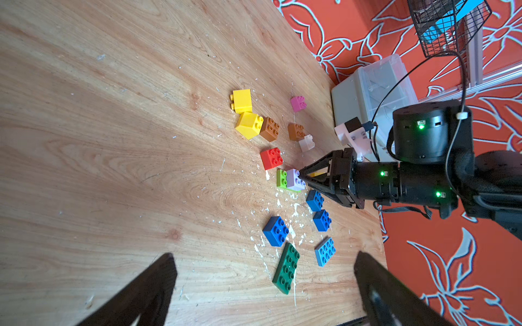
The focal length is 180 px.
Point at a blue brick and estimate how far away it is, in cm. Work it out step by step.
Position in the image: (276, 230)
Edges: (269, 220), (283, 243)
Size in pixels = sqrt((283 - 269)^2 + (243 - 220)^2) = 27 px
Real size: about 4.2 cm
Distance = focal length * real size / size in pixels = 180 * 4.2 / 27 = 28.0 cm
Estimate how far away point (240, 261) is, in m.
0.25
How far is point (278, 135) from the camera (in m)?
0.39
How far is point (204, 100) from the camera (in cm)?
27.8
